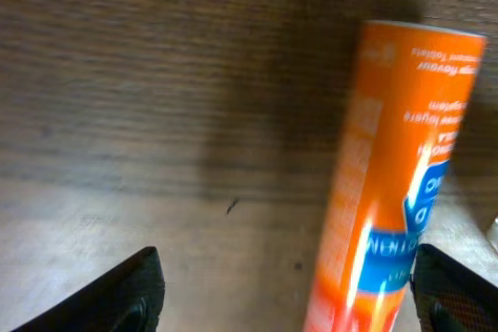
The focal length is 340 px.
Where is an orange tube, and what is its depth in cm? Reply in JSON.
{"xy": [419, 59], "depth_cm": 7.5}
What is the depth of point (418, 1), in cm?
9.6
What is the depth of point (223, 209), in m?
0.12
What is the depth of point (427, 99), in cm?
7.7
